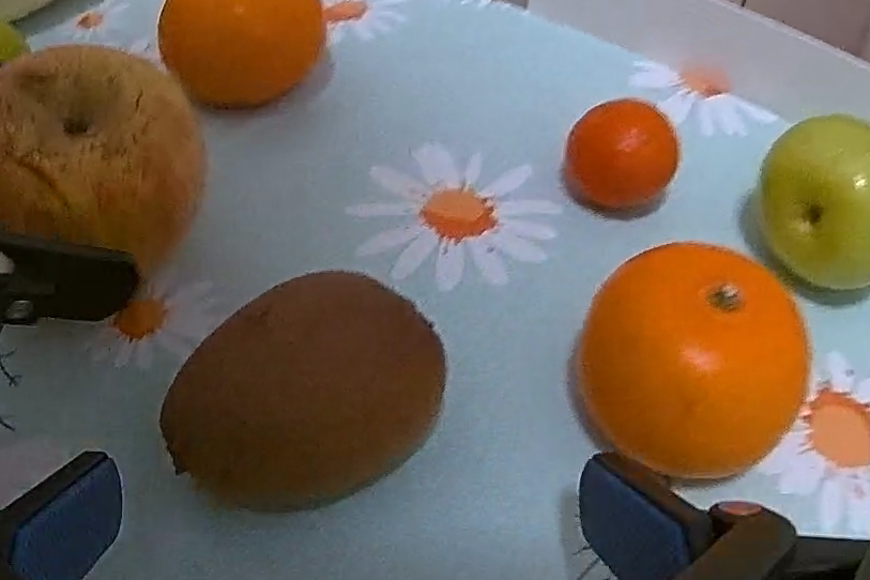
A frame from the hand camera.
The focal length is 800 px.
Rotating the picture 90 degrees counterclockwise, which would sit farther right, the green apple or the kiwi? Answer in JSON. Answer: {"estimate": "the kiwi"}
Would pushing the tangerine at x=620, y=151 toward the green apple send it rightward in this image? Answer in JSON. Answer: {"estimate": "yes"}
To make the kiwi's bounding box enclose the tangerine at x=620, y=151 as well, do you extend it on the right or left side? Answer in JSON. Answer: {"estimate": "right"}
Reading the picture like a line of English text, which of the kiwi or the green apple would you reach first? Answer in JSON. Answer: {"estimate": "the kiwi"}
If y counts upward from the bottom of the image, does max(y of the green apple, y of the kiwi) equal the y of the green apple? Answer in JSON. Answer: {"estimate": "yes"}
